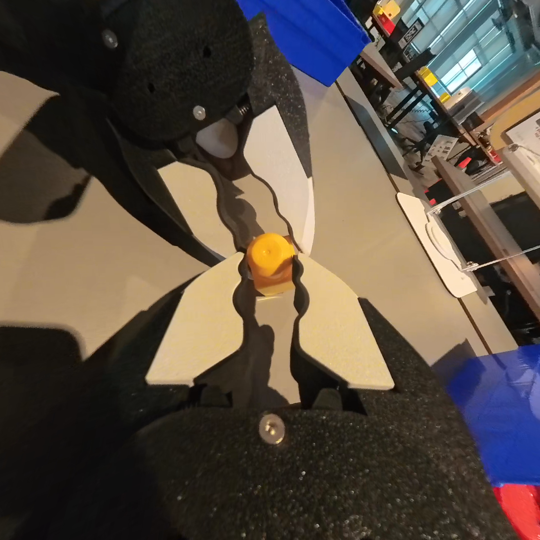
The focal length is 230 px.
The front-to-back separation from the spot at x=44, y=134 back to the spot at x=461, y=372 is six inches.
The front-to-back separation from the spot at x=198, y=106 back to the spot at x=145, y=198 is two inches.
The front-to-back separation from the spot at x=18, y=36 back to the spot at x=361, y=140 is fourteen inches.
Along the camera's viewing axis, the spot at x=257, y=87 is four inches out.
The spot at x=44, y=134 lies at a distance from the spot at x=18, y=36 of about two inches.
